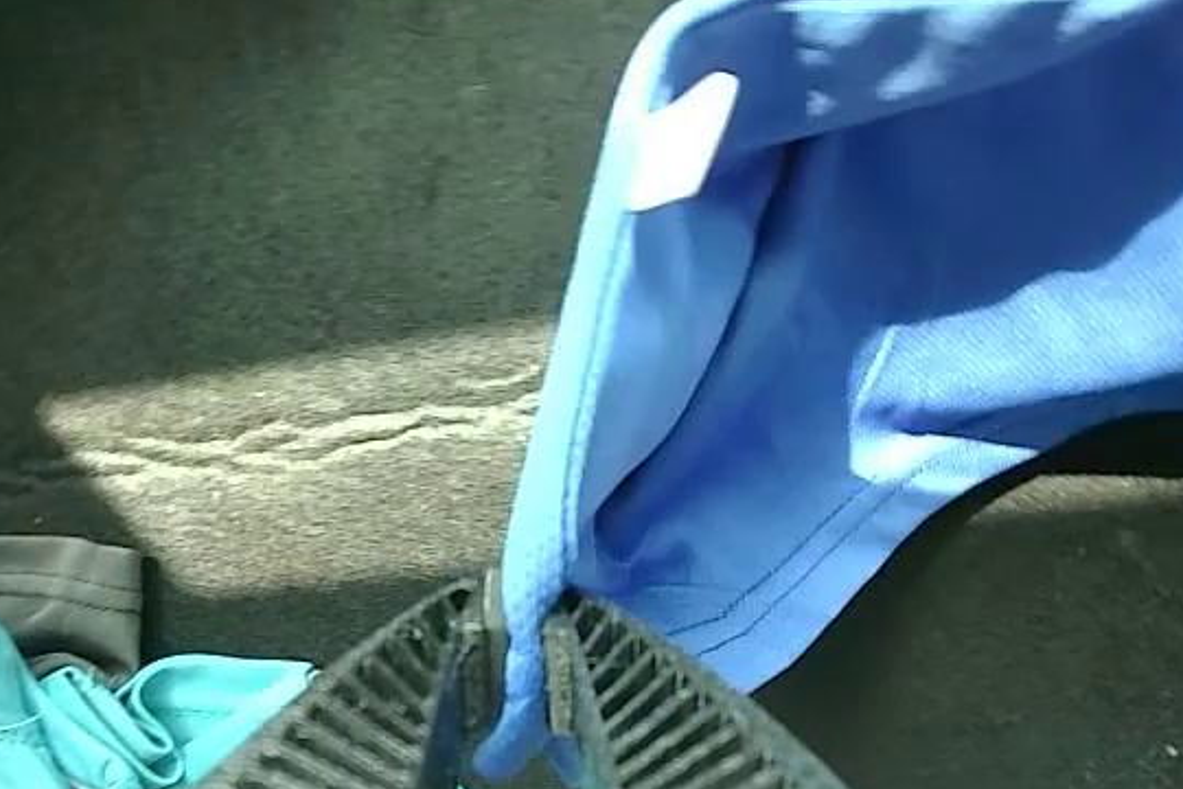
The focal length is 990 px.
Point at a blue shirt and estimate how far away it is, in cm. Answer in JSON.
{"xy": [916, 323], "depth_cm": 21.5}
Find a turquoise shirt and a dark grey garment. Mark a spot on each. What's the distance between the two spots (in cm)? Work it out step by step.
Turquoise shirt: pixel (18, 752), depth ≈ 26.6 cm
Dark grey garment: pixel (40, 575), depth ≈ 28.9 cm
Offset in the image plane ≈ 4.5 cm
Depth offset = 28.9 - 26.6 = 2.3 cm
Total distance = sqrt(offset in the image plane^2 + depth offset^2) = sqrt(4.5^2 + 2.3^2) = 5.1 cm
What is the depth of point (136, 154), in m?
0.290
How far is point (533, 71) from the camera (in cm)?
27.9
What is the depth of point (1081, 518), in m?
0.270
